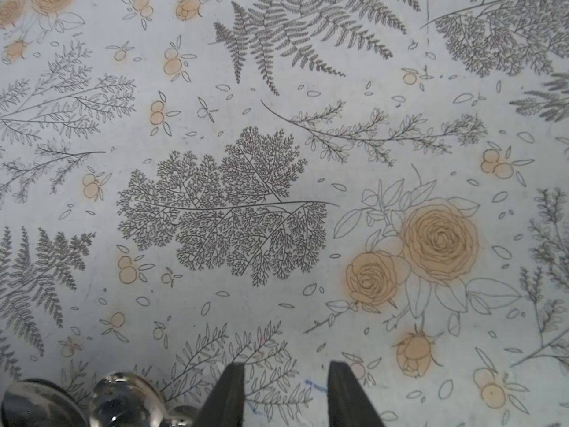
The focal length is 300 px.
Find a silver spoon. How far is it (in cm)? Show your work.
Location: (127, 407)
Endpoints: (89, 417), (159, 426)
Size in pixels = √((159 - 89)² + (426 - 417)²) = 71 px
True size ≈ 3.5 cm
Depth = focal length × true size / size in pixels = 300 × 3.5 / 71 = 14.8 cm
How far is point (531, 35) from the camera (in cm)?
17.4
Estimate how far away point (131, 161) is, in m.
0.191
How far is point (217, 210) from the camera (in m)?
0.177
